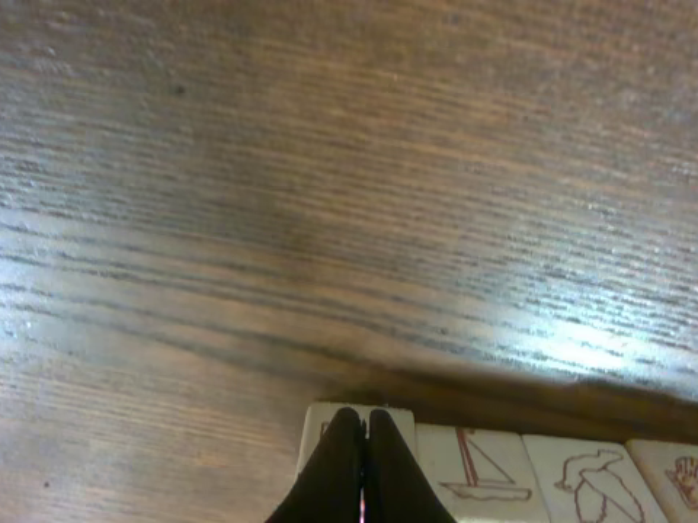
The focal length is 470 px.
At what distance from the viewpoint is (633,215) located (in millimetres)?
103

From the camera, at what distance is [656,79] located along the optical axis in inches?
3.55

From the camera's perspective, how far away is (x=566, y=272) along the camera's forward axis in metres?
0.11

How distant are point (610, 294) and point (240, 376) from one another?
9.7cm

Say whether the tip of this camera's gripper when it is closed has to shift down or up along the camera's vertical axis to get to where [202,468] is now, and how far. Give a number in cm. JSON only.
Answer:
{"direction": "down", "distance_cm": 2.9}

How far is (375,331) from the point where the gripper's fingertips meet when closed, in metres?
0.03

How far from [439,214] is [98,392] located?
0.11m

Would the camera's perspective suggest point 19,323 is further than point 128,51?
Yes

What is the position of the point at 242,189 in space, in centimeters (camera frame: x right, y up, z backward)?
(-2.4, 1.6, -10.5)

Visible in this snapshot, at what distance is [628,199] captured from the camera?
10.1 cm

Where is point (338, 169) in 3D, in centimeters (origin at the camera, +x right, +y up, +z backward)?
(-0.2, 2.0, -10.2)

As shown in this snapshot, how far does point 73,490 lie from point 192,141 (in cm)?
12.5

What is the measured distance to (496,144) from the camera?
0.10 metres

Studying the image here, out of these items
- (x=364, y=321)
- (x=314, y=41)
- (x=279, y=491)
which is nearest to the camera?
(x=314, y=41)

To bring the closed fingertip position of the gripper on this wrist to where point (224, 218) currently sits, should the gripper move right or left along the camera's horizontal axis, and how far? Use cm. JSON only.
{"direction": "left", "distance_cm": 3.0}

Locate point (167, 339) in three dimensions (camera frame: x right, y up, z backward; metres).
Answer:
(-0.047, -0.020, -0.124)

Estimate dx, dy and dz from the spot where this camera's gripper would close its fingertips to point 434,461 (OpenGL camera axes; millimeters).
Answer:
(19, -16, -23)

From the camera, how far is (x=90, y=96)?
0.10m

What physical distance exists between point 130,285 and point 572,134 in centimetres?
10.7

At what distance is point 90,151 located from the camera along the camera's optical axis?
103 mm

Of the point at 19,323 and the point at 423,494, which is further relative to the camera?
the point at 19,323

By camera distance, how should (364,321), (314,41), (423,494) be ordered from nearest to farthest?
1. (423,494)
2. (314,41)
3. (364,321)

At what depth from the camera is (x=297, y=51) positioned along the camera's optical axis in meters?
0.09

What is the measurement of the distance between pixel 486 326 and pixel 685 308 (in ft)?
0.16

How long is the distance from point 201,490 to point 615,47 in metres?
0.16

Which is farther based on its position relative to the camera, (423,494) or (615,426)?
(615,426)

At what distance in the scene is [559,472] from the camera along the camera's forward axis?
11.9cm
